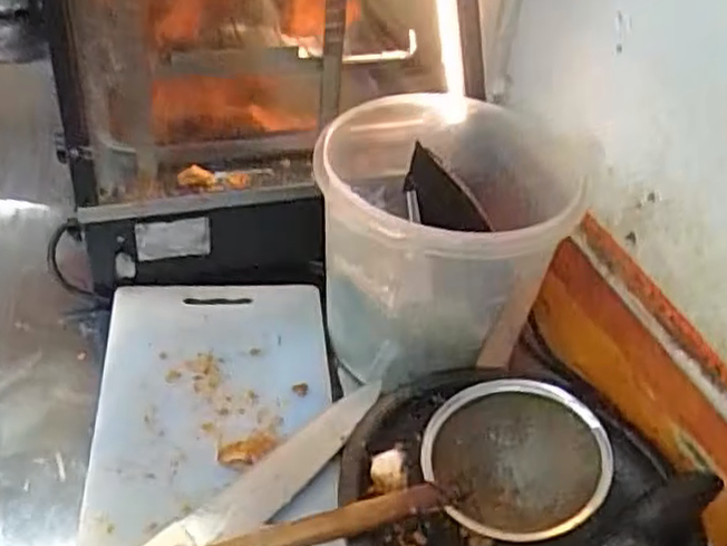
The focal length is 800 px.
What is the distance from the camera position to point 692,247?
701 mm

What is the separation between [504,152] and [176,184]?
358 millimetres

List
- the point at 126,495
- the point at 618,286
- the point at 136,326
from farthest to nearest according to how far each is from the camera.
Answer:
1. the point at 136,326
2. the point at 618,286
3. the point at 126,495

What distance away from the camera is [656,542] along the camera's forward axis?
2.096ft

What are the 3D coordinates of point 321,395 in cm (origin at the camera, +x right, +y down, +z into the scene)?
(-4.3, 12.4, 81.3)

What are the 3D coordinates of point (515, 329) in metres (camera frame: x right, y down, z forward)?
(0.156, 0.059, 0.838)

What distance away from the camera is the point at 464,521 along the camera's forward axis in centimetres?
65.0

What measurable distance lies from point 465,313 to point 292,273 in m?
0.243

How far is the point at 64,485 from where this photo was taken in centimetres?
71.1

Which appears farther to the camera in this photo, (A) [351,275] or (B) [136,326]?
(B) [136,326]

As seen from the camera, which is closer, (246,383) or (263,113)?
(246,383)

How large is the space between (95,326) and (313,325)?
244mm

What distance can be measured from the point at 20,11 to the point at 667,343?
4.059 ft

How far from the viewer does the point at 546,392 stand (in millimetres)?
732

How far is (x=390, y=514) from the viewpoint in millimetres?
641

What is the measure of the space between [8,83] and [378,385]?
1143 millimetres

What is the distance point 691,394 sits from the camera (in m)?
0.740

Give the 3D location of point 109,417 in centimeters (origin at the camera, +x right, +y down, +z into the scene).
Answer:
(-24.7, 14.0, 76.9)

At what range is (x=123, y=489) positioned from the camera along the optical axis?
70.5cm

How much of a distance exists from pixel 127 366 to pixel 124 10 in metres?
0.387

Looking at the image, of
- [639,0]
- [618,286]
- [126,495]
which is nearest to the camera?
[126,495]

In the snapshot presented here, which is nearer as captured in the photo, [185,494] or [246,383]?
[185,494]

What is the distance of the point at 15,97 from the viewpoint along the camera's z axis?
5.189 ft
